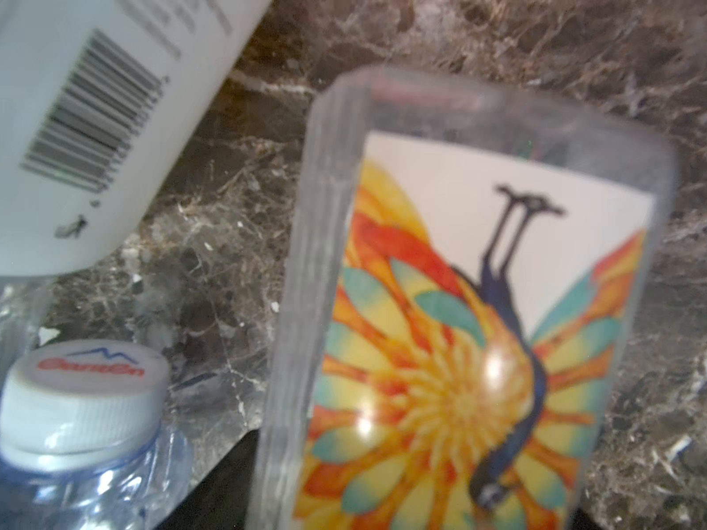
How much distance lies between the white V-label bottle at pixel x=69, y=115 and the spot at pixel x=262, y=363, point to point?
(A) 31.1 cm
(B) 15.8 cm
(C) 8.1 cm
C
How far from the spot at pixel x=99, y=182 is the white-capped bottle at pixel x=78, y=413?
(A) 8.7 cm
(B) 15.8 cm
(C) 2.7 cm
(D) 4.8 cm
D
Is it more than 9 cm from the camera to the white V-label bottle at pixel x=69, y=115?
(A) No
(B) Yes
A
Tell me whether the spot at pixel x=262, y=363 is closer to the camera than the spot at pixel x=115, y=235.
(A) Yes
(B) No
B
Estimate the real-world distance between the spot at pixel x=239, y=130 and the spot at pixel x=651, y=229.
(A) 8.1 cm
(B) 14.8 cm
B
Give me the range from the camera to the white-capped bottle at pixel x=78, y=413.
(A) 7.1 cm
(B) 4.6 cm
A
Give the depth of the spot at pixel x=245, y=251 relative to the camera.
(A) 46.1 cm
(B) 22.4 cm
(C) 10.9 cm
C
what depth is the spot at pixel x=213, y=410 at
(A) 11.2 cm
(B) 113.9 cm
(C) 52.6 cm
(D) 24.3 cm
A
